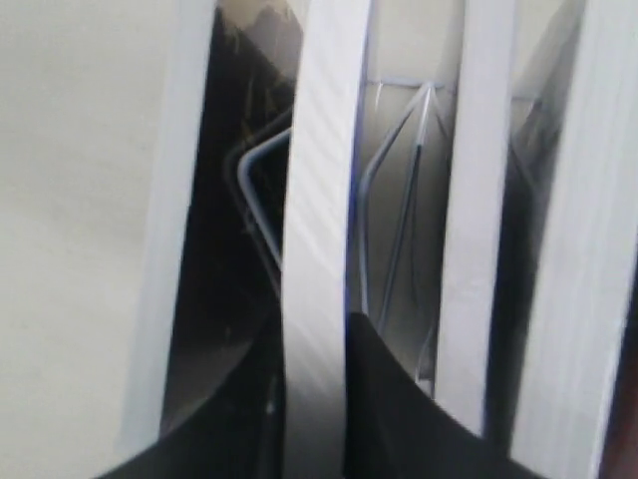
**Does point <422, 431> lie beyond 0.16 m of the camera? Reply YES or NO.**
NO.

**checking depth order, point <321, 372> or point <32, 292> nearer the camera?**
Point <321, 372>.

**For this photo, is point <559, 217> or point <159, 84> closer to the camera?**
Point <559, 217>.

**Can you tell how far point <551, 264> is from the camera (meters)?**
Approximately 0.100 m.

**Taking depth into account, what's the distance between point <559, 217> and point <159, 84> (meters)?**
Approximately 0.343 m.

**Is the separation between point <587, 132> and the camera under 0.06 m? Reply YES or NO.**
NO.

